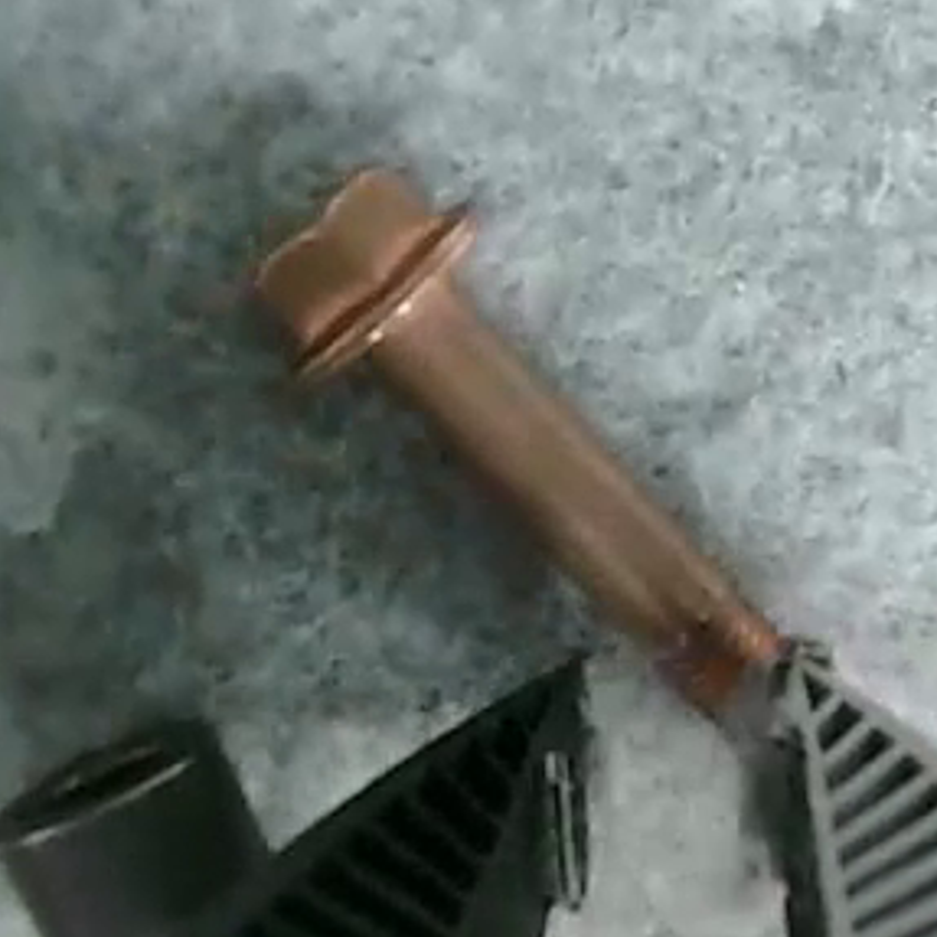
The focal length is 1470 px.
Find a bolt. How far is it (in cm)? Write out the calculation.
Pixel: (520, 455)
Edges: (322, 210), (686, 696)
Size in pixels = sqrt((686 - 322)**2 + (696 - 210)**2) = 607 px
Physical size ~ 5.5 cm
Distance from the camera = focal length * physical size / size in pixels = 1470 * 5.5 / 607 = 13.3 cm
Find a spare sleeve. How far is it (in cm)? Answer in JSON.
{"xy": [128, 847], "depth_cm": 11.9}
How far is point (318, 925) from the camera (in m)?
0.101
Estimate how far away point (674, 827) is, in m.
0.143
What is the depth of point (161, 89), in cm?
12.8
